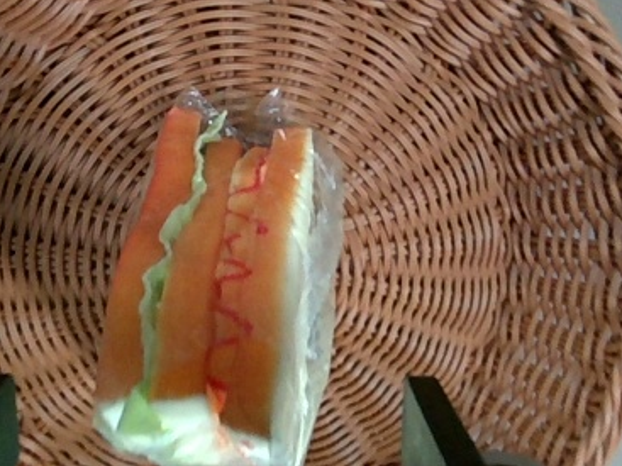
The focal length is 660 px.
camera-to-basket near (x=516, y=155) distance	26.3 centimetres
the spot at (x=178, y=385) depth estimate	14.4 centimetres
d_depth(the spot at (x=63, y=260), the sandwich near (x=219, y=297))	8.1 centimetres
camera-to-spot at (x=387, y=224) distance	26.0 centimetres
3D distance between the basket near (x=516, y=155) and the sandwich near (x=219, y=297)	15.2 centimetres
the spot at (x=516, y=156) to the spot at (x=178, y=385) straight line	17.3 centimetres
range the spot at (x=70, y=283) to the spot at (x=514, y=133)	18.0 centimetres
the spot at (x=36, y=65) depth value	22.3 centimetres
